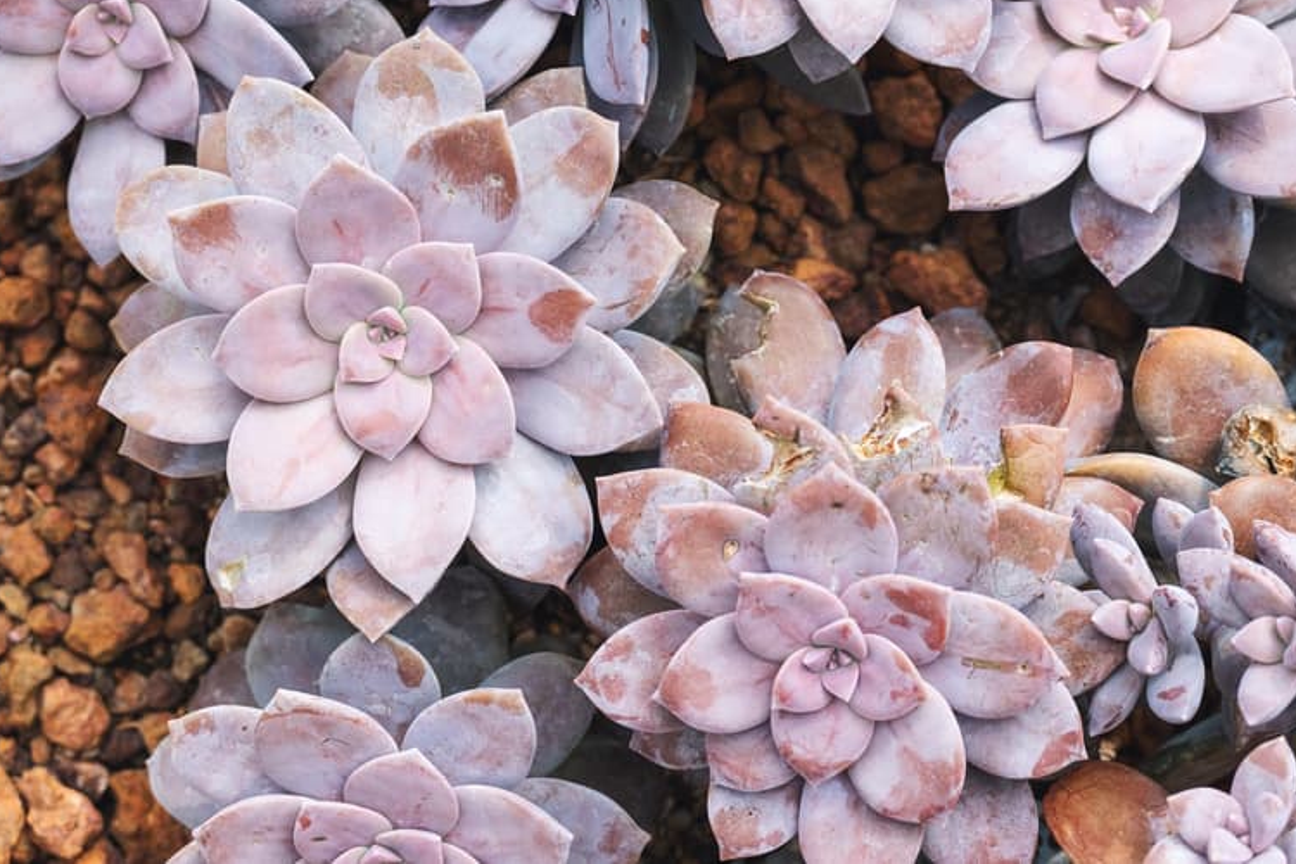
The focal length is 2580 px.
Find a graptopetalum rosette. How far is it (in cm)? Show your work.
Pixel: (391, 334)
Edges: (173, 474), (614, 168)
Apparent size = √((614 - 173)² + (474 - 168)²) = 537 px
Real size ≈ 10.4 cm
Depth = focal length × real size / apparent size = 2580 × 10.4 / 537 = 50.0 cm
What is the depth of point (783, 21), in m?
0.520
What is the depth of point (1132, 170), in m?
0.526
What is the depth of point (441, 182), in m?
0.499
